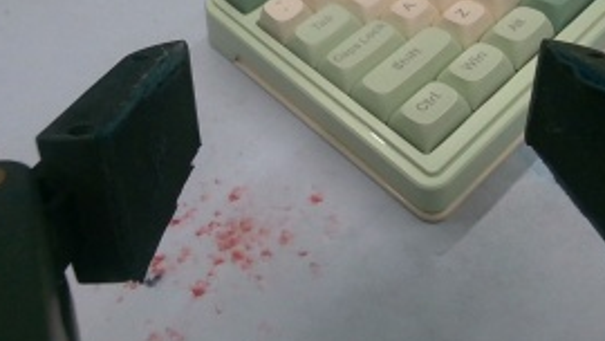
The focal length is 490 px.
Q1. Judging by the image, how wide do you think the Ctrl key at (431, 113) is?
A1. Probably around 0.8 inches.

